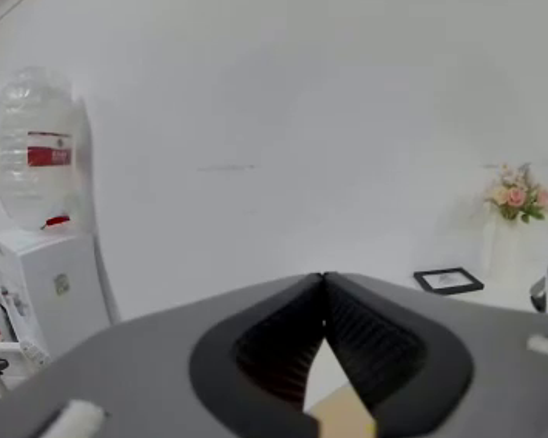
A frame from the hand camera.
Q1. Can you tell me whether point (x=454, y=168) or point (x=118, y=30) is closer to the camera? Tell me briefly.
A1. Point (x=454, y=168) is in front.

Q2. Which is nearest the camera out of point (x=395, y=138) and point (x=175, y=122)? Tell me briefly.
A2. Going with point (x=395, y=138).

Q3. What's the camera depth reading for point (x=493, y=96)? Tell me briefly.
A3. That's 0.401 metres.

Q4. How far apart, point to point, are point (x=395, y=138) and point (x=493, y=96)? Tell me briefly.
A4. Straight line: 0.333 metres.

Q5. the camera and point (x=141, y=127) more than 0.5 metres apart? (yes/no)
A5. yes

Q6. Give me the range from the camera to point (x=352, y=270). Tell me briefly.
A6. 0.597 metres or so.

